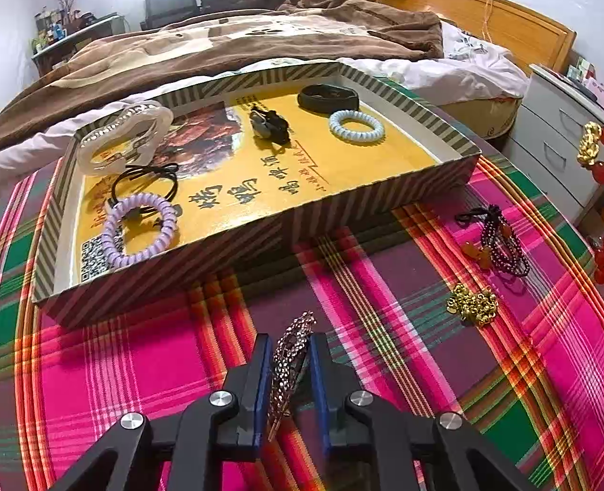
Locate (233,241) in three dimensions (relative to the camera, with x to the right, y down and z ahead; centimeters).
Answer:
(-3.4, -0.2, 14.4)

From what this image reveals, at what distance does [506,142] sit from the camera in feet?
2.761

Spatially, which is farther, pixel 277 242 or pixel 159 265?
pixel 277 242

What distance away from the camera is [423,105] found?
1.077 feet

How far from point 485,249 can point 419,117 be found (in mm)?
148

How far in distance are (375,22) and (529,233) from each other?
143.1 cm

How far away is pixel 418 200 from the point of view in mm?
203

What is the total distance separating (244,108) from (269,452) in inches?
12.13

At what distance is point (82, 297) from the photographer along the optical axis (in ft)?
0.388

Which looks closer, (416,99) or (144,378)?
(144,378)

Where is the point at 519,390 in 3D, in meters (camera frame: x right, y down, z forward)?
(0.125, 0.079, 0.116)

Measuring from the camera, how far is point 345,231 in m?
0.184

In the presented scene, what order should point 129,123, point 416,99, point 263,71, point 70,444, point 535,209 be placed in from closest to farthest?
point 70,444, point 129,123, point 535,209, point 263,71, point 416,99

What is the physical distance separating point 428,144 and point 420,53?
0.745 m

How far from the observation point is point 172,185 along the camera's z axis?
0.206 meters

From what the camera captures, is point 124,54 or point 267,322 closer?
point 267,322

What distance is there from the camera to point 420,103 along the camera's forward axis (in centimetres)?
33.2

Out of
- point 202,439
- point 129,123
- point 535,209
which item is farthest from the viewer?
point 535,209

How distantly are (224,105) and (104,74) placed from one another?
66.8 cm

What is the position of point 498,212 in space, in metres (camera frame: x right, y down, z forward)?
(0.149, -0.028, 0.184)

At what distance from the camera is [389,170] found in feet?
0.733

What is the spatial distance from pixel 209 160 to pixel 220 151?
15 millimetres

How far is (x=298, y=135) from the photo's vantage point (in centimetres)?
25.0
